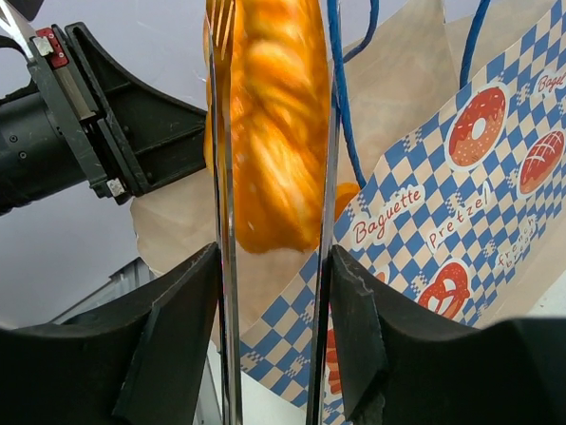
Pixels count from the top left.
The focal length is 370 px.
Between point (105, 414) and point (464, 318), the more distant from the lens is point (464, 318).
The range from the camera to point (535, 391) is 1.2 inches.
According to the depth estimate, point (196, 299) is 4.4 inches from the camera.
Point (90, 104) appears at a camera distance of 7.9 inches.
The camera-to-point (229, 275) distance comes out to 5.5 inches.
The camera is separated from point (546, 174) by 10.1 inches.
